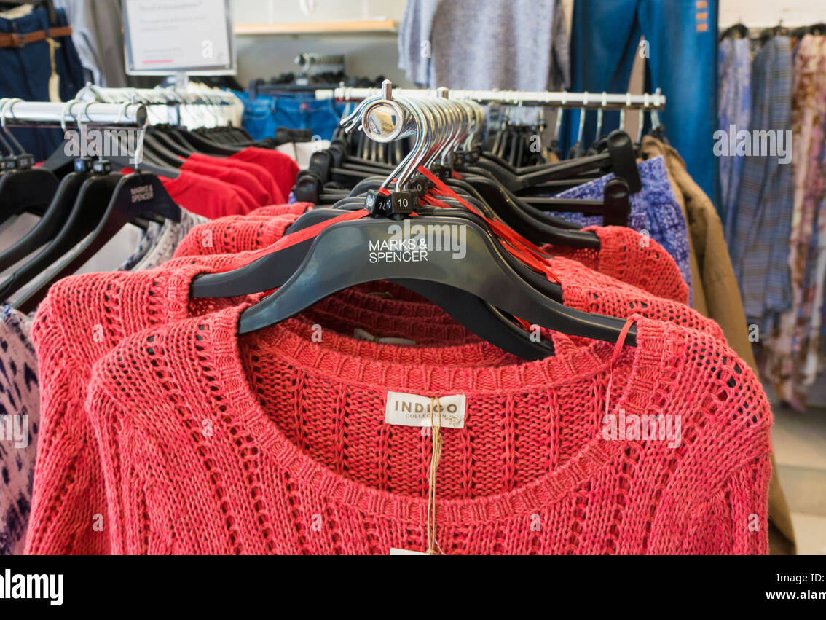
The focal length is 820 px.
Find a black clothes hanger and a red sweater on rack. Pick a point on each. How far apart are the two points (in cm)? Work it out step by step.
Black clothes hanger: at (435, 269), depth ≈ 81.7 cm
Red sweater on rack: at (174, 301), depth ≈ 86.6 cm
Gap in the image plane ≈ 27.6 cm
Depth gap = 86.6 − 81.7 = 4.9 cm
Distance = √(gap in the image plane² + depth gap²) = √(27.6² + 4.9²) = 28.0 cm
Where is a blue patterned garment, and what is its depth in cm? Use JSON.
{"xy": [766, 193], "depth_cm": 197.4}
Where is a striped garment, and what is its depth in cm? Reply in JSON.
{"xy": [733, 118], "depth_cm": 195.3}
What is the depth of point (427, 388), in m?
0.861
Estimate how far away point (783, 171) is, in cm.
196.2
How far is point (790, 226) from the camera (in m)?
1.983
